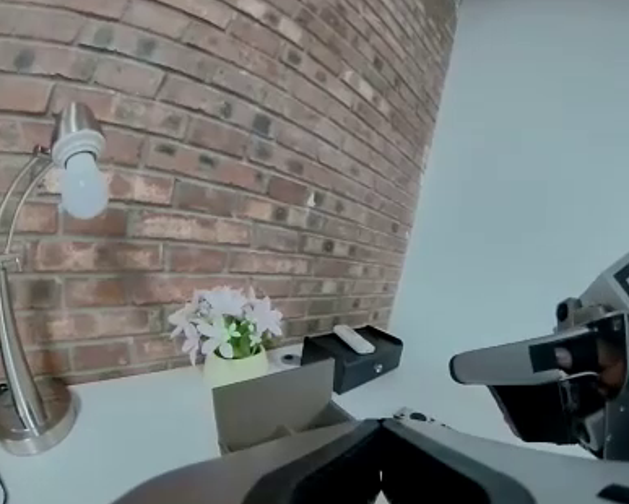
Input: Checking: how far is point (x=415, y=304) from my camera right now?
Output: 0.946 meters
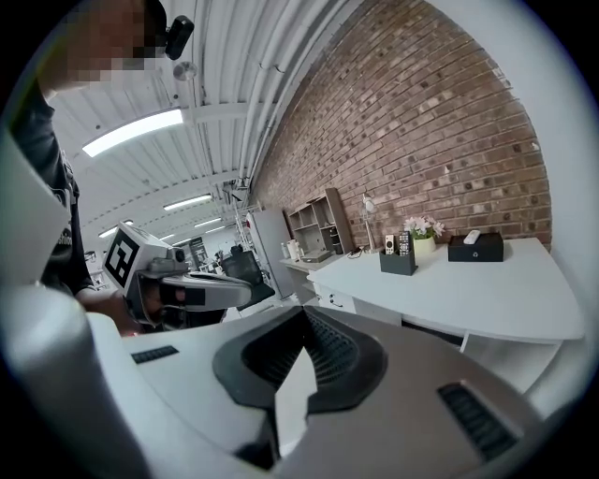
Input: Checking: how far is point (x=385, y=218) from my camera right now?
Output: 0.940 meters
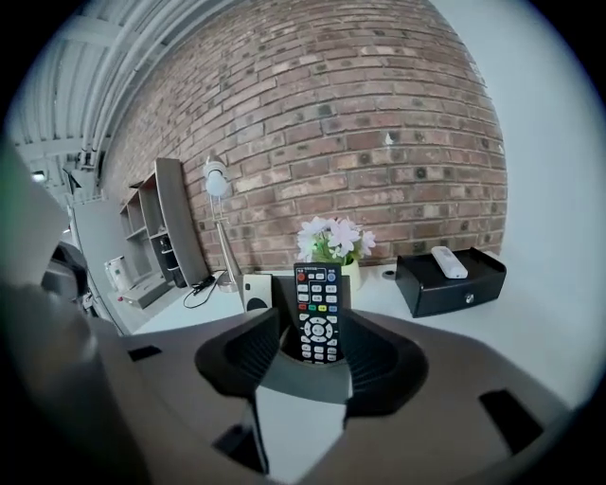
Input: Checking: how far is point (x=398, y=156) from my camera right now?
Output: 0.348 meters
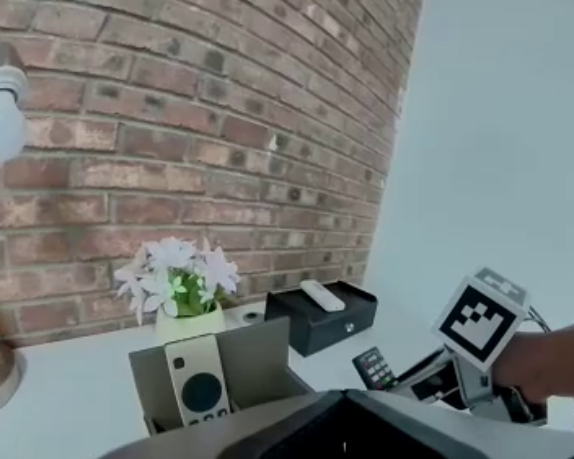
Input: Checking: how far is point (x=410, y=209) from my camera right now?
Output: 0.852 meters
